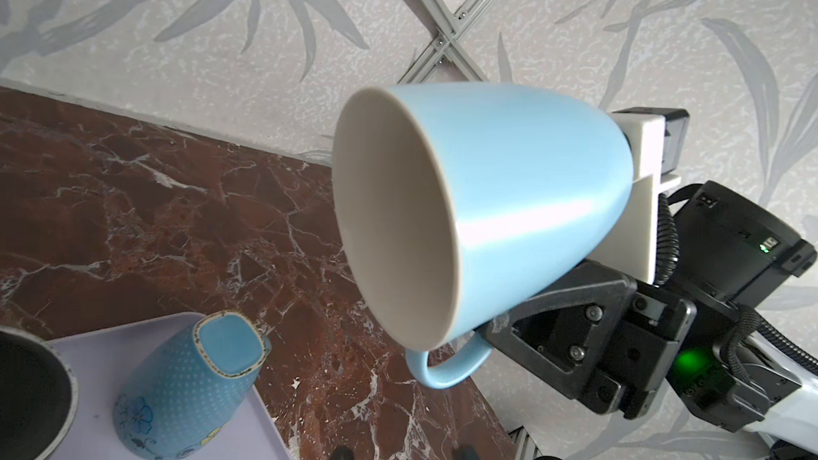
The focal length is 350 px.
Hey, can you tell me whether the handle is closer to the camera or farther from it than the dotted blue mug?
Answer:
Closer
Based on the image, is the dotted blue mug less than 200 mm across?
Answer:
Yep
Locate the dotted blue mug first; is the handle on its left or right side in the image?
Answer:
Right
